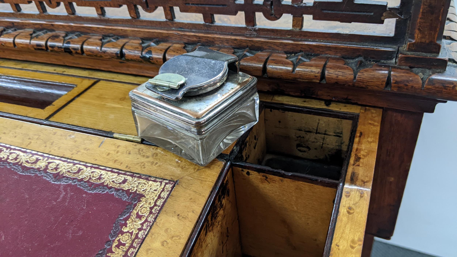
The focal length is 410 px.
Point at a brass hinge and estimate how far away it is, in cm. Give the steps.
Location: (127, 137)
Edges: (113, 135), (141, 140)
Span in the image = √((141 - 113)² + (140 - 135)²) = 28 px
True span ≈ 1.8 cm
Depth = focal length · true span / span in the image = 410 · 1.8 / 28 = 26.4 cm
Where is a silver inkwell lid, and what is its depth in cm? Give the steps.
Location: (196, 105)
Edges: (135, 122), (256, 88)
Span in the image = √((256 - 135)² + (122 - 88)²) = 126 px
True span ≈ 7.2 cm
Depth = focal length · true span / span in the image = 410 · 7.2 / 126 = 23.4 cm
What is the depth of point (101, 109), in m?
0.293
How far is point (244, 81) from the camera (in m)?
0.243
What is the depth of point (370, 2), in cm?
24.2
